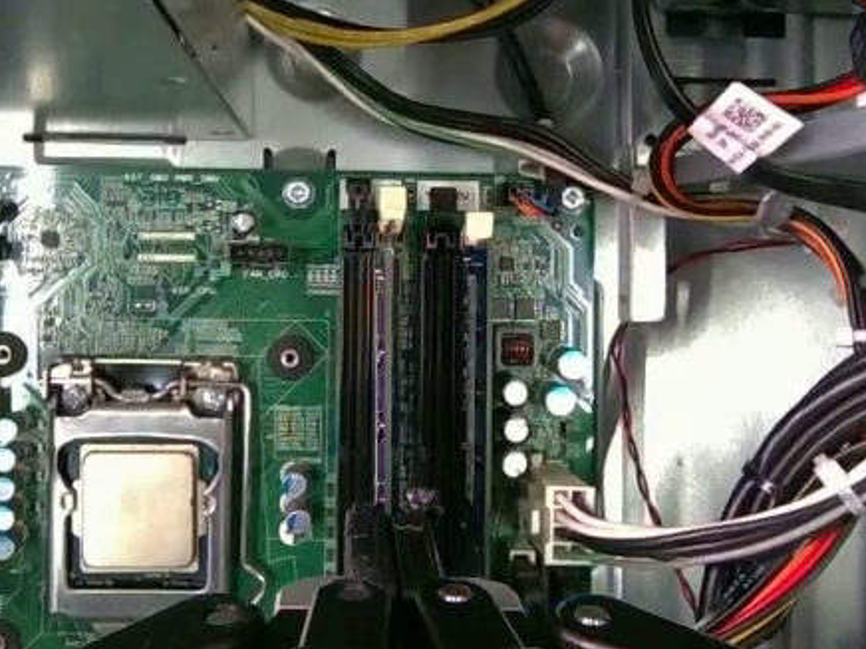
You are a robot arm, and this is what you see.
Do you know how wide the square silver processor socket near x=138, y=522 is? Answer in a sentence.
Edge to edge, the square silver processor socket near x=138, y=522 spans 3.1 centimetres.
I'd like the distance from the camera to the square silver processor socket near x=138, y=522. Answer in a sentence.
From where the picture was taken, the square silver processor socket near x=138, y=522 is about 19.9 centimetres away.
How far from the camera would you say the green motherboard near x=32, y=407 is? Answer in a sentence.
Judging by eye, the green motherboard near x=32, y=407 is 20.3 centimetres from the camera.
Please estimate how far the square silver processor socket near x=138, y=522 lies from the green motherboard near x=32, y=407. Answer in a sentence.
The square silver processor socket near x=138, y=522 and the green motherboard near x=32, y=407 are 4.0 centimetres apart.
